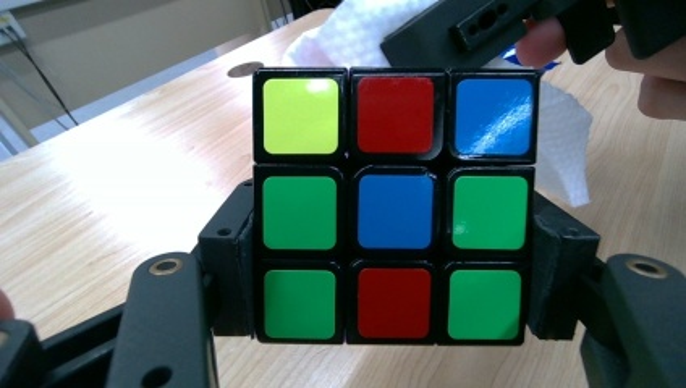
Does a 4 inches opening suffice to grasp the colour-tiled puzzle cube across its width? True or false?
True
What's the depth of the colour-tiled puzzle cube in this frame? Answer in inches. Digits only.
3.1
